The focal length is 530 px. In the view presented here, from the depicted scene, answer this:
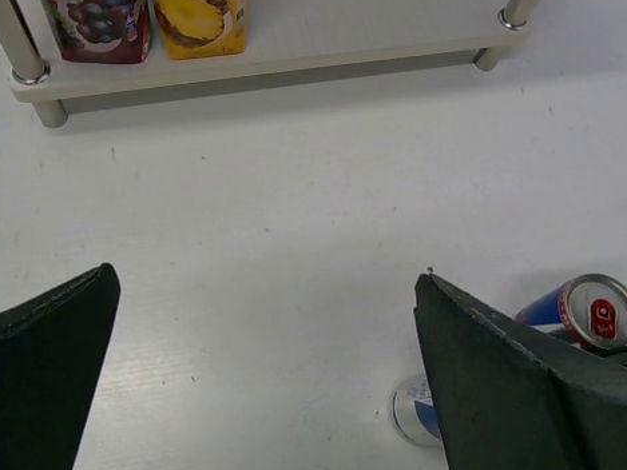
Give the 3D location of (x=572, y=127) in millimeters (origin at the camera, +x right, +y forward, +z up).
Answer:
(277, 569, 115)

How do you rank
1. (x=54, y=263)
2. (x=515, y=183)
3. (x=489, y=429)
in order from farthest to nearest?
(x=515, y=183)
(x=54, y=263)
(x=489, y=429)

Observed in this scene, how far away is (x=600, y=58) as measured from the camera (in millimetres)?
618

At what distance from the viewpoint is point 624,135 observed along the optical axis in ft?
1.890

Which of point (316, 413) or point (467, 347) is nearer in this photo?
point (467, 347)

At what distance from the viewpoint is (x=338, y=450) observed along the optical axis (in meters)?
0.406

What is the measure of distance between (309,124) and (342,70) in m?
0.081

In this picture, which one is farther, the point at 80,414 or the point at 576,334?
the point at 576,334

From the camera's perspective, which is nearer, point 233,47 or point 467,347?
point 467,347

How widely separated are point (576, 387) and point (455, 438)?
0.050m

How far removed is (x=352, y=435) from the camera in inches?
16.19

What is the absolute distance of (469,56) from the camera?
0.584 m

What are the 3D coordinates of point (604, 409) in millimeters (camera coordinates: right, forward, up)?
(35, 64, -21)

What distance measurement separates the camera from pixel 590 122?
0.576 metres

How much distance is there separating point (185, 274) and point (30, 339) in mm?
346

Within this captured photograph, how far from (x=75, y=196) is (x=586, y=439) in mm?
458

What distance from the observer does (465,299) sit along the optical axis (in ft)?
0.403

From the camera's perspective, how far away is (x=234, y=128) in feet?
1.648

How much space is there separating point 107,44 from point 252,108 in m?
0.153

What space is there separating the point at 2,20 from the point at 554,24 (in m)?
0.587

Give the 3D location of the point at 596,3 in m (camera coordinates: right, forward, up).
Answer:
(0.352, 0.656, 0.288)

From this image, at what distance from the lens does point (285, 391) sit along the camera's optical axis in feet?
1.365

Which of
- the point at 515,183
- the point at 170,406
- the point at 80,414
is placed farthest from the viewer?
the point at 515,183
